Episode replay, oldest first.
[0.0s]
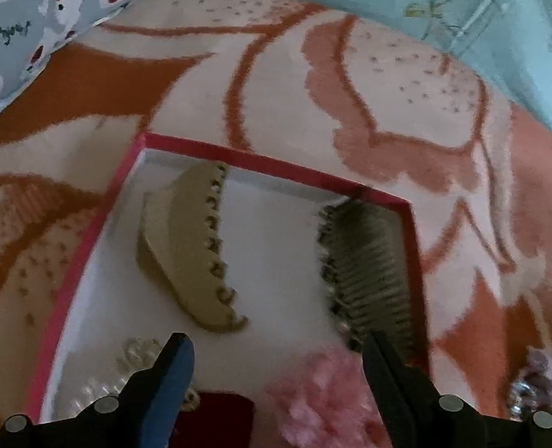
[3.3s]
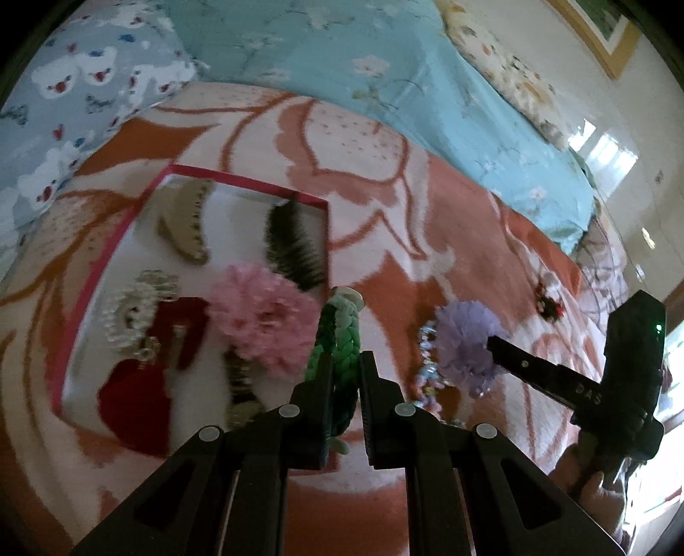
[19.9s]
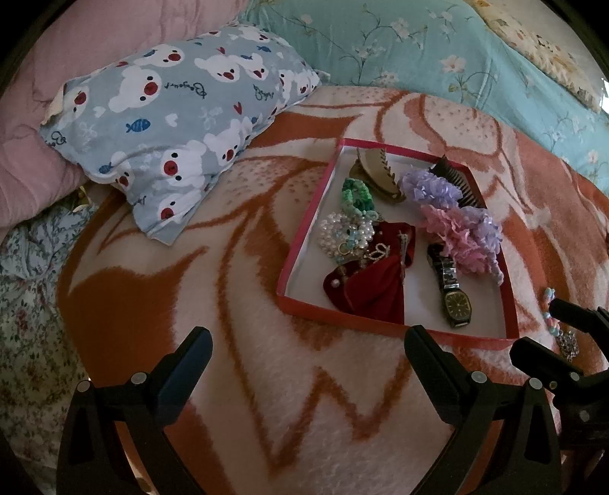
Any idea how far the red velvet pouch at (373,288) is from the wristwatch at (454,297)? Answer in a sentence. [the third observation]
Between the red velvet pouch at (373,288) and the wristwatch at (454,297), the distance is 0.095 meters.
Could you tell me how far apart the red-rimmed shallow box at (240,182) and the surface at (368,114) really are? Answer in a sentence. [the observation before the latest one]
The distance from the red-rimmed shallow box at (240,182) to the surface at (368,114) is 0.363 meters.
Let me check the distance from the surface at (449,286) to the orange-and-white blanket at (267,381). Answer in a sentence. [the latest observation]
The estimated distance from the orange-and-white blanket at (267,381) to the surface at (449,286) is 0.195 meters.
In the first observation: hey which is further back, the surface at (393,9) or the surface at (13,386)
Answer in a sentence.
Measured from the camera, the farther of the surface at (393,9) and the surface at (13,386) is the surface at (393,9).
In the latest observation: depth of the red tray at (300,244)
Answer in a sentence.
Measured from the camera, the red tray at (300,244) is 0.241 meters away.
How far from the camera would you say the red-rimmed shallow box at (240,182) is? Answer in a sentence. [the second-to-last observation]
The red-rimmed shallow box at (240,182) lies at roughly 0.310 meters from the camera.
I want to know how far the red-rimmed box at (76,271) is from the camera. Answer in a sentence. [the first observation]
The distance from the camera to the red-rimmed box at (76,271) is 0.188 meters.
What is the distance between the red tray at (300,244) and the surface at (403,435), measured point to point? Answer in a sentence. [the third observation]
The segment joining the red tray at (300,244) and the surface at (403,435) has a length of 0.203 meters.
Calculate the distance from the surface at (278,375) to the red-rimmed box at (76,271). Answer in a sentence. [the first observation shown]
The straight-line distance between the surface at (278,375) and the red-rimmed box at (76,271) is 0.141 meters.
